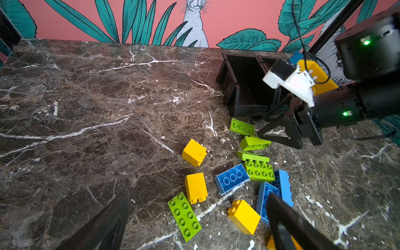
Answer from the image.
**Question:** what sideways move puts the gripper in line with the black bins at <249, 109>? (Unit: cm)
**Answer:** 14.5cm to the right, roughly.

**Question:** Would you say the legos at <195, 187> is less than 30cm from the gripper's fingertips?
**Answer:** yes

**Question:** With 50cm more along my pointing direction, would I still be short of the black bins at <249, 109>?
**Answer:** no

